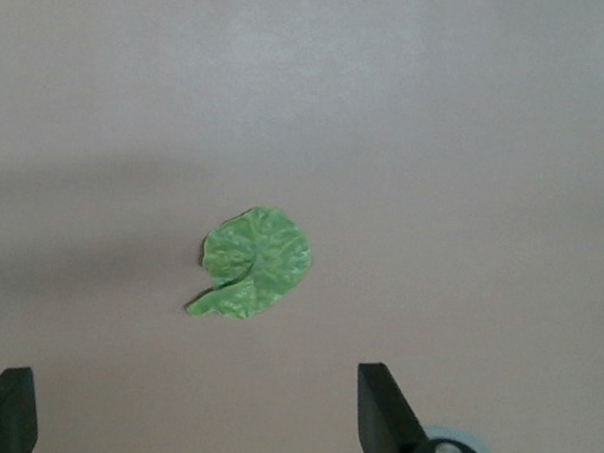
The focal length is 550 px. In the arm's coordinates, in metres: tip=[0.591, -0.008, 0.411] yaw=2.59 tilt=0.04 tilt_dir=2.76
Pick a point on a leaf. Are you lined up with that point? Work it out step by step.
Leaf: pixel (257, 256)
Spot straight below the gripper: (203, 186)
Error right in the image ~ 0.055 m
Error up in the image ~ -0.076 m
Image right, in the arm's axes = (cos(yaw), sin(yaw)) = (cos(2.59), sin(2.59)) = (-0.852, 0.524)
Image up, in the arm's axes = (-sin(yaw), cos(yaw)) = (-0.524, -0.852)
Move = error right * image right + error up * image up = 0.055 * (-0.852, 0.524) + (-0.076) * (-0.524, -0.852) = (-0.007, 0.094) m
New position = tip + move = (0.591, -0.008) + (-0.007, 0.094) = (0.584, 0.086) m
Distance to move = sqrt((-0.007)**2 + 0.094**2) = 0.094 m
Lined up (within 0.02 m)? 0.094 >= 0.02, so no
